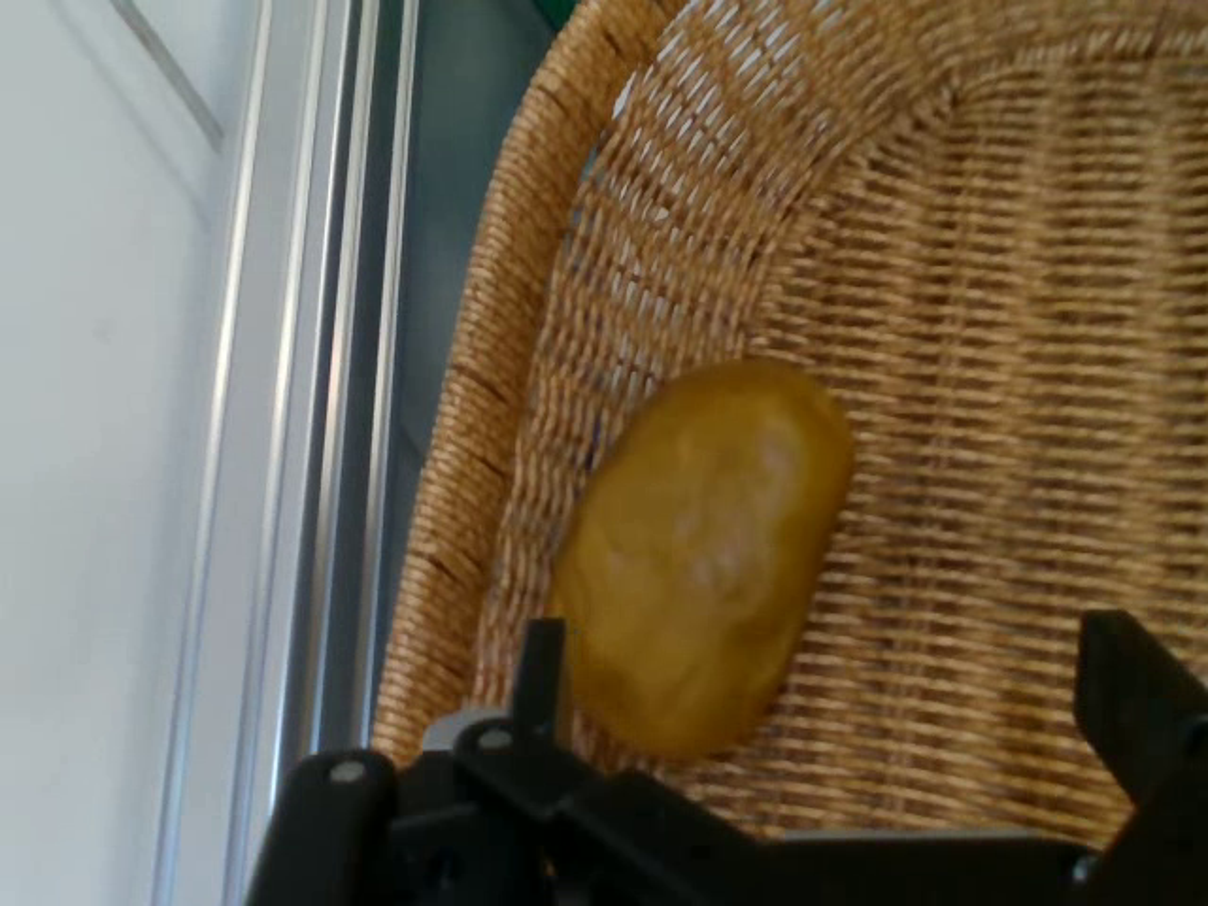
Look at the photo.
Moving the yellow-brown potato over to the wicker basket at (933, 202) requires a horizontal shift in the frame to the right.
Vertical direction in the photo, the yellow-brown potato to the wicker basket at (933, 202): up.
